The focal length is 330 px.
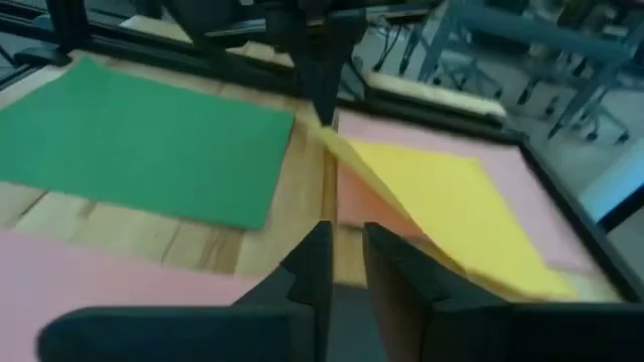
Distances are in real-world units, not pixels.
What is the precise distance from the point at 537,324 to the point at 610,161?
11.306 ft

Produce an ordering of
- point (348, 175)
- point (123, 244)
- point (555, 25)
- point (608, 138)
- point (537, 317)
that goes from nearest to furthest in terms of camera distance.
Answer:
point (537, 317), point (123, 244), point (348, 175), point (555, 25), point (608, 138)

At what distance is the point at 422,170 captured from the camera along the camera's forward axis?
17.24 inches

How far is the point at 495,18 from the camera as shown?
226.4 cm

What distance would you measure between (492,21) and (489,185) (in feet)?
7.760

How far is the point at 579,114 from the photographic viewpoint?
9.357 feet

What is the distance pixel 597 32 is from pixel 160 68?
123.89 inches

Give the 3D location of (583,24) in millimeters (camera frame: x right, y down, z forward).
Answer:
(2016, -1226, 2500)

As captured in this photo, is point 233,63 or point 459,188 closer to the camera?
point 459,188

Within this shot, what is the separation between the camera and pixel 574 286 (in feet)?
1.155

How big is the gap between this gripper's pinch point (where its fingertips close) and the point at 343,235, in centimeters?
22.6

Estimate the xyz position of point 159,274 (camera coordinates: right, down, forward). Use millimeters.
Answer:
(-128, 71, 259)

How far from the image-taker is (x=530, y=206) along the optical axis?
1.459 ft

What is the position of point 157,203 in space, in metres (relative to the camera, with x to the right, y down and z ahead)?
(-0.154, 0.018, 0.310)

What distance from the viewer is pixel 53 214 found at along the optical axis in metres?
0.277

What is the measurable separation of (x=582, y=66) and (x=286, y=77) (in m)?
3.146

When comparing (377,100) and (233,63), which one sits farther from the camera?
(377,100)

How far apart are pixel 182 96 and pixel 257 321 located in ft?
1.569

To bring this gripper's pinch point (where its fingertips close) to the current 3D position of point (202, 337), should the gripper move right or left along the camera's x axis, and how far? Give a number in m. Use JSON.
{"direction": "left", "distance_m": 0.024}

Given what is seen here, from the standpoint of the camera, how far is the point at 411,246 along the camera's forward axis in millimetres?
87

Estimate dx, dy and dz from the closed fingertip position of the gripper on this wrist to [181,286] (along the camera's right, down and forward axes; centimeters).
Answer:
(-11.9, 6.1, 14.7)

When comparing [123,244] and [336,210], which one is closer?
[123,244]

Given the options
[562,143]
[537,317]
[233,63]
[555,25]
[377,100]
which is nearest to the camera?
[537,317]

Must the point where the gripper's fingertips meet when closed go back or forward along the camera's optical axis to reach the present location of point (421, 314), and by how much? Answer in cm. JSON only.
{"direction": "back", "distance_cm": 4.6}

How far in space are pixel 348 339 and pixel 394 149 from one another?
28.1 cm

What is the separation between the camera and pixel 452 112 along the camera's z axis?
1.909ft

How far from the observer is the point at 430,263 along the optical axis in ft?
0.250
